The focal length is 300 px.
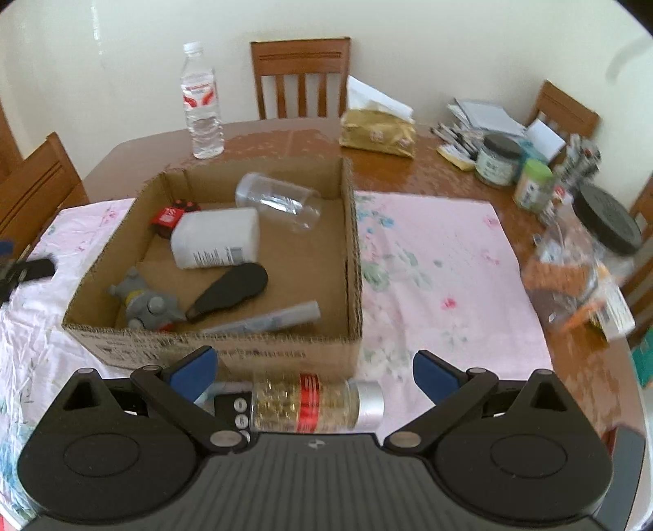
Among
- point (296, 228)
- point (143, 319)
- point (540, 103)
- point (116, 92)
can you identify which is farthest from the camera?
point (116, 92)

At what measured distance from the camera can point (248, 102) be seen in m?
1.14

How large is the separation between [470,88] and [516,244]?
1126mm

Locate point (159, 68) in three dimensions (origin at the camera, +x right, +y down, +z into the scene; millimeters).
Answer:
(-689, -928, 959)

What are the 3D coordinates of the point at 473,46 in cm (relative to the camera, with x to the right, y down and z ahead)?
(66.1, -98.3, 86.4)

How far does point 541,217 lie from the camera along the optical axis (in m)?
0.38

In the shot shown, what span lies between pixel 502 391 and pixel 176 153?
639 mm

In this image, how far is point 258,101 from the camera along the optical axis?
1.06 metres

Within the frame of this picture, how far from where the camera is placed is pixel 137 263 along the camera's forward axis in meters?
0.31

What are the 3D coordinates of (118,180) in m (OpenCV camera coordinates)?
(-0.395, -0.199, 0.488)

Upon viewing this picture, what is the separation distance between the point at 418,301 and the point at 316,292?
10.5cm

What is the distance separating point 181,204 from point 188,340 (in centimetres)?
21.9

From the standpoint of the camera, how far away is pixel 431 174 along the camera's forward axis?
45.4 cm

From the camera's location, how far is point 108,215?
404 millimetres

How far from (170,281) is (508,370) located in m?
0.35

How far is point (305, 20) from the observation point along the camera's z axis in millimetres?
857

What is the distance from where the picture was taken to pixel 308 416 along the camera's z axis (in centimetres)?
18.4

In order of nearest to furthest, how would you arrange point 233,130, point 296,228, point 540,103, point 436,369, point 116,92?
point 436,369, point 296,228, point 233,130, point 540,103, point 116,92

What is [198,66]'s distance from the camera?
0.38m

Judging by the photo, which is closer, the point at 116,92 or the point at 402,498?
the point at 402,498

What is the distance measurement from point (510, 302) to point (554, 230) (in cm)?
10.0

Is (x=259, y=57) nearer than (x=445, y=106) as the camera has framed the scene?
Yes
